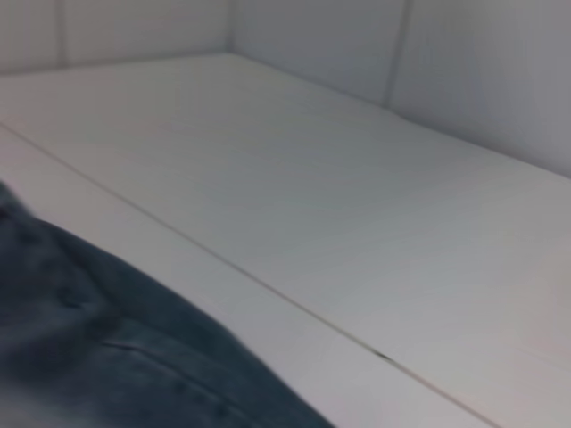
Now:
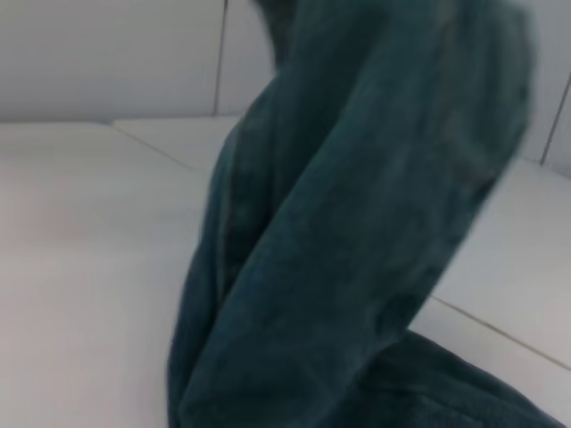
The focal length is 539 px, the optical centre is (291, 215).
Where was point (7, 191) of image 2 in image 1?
out of view
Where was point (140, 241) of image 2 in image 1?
out of view
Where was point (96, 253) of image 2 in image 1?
out of view
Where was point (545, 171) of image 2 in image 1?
[389, 112]
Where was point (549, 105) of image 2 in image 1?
[390, 50]
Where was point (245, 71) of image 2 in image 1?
[91, 24]
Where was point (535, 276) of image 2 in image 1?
[325, 229]
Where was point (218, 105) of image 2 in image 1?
[65, 60]
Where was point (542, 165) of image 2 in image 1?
[386, 106]
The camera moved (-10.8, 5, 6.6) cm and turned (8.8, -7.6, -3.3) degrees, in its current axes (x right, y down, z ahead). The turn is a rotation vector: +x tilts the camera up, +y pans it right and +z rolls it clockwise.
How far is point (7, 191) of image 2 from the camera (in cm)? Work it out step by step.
Same point in image 1: out of view, so can't triangulate
Estimated depth ≈ 48.4 cm
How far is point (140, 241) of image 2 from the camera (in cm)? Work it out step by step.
Same point in image 1: out of view, so can't triangulate
Estimated depth ≈ 42.9 cm
